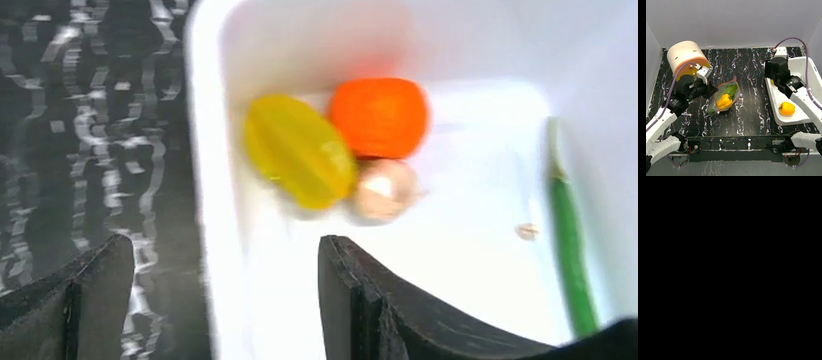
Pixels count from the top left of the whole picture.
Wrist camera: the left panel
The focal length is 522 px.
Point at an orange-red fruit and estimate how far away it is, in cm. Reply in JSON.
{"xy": [379, 115], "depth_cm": 34.9}
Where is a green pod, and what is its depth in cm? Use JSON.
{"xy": [572, 240], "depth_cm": 39.0}
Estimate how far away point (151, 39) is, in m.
0.424
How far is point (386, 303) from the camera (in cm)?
9.1
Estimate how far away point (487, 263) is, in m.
0.396
